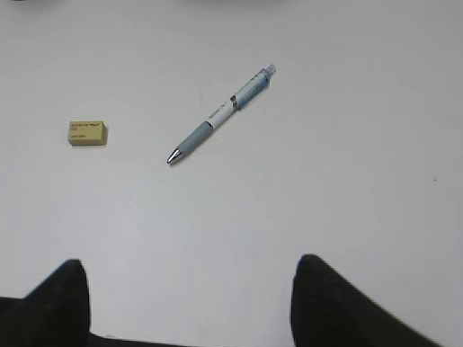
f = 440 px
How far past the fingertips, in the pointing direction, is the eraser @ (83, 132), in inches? 11.9 in
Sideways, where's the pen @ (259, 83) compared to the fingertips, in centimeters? Right by 7.1 cm
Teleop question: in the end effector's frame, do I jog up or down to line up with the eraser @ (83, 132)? Down
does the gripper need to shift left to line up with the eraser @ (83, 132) Yes
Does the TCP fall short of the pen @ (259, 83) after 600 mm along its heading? No
